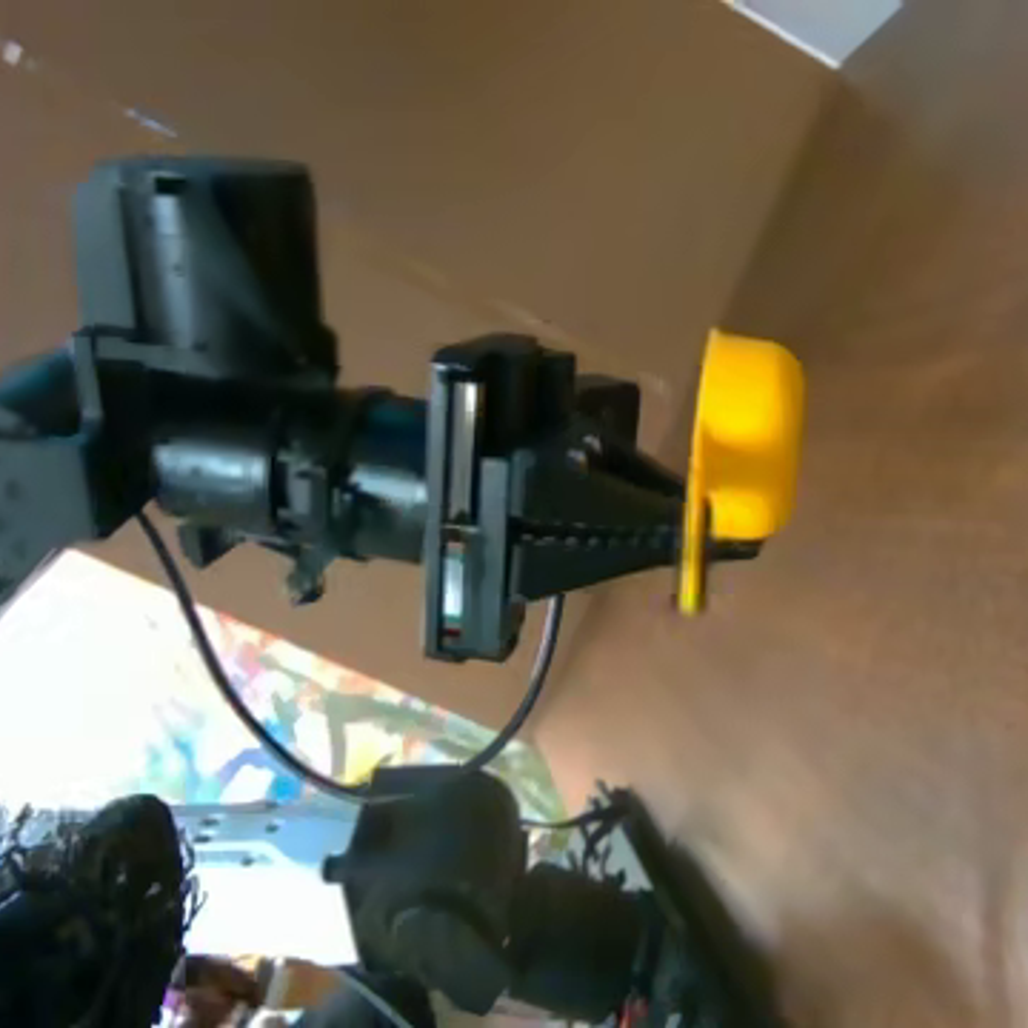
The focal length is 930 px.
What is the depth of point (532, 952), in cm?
40.1
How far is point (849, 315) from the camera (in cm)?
64.6
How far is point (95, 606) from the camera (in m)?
2.206
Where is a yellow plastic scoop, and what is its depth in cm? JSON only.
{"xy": [752, 386], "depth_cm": 26.2}
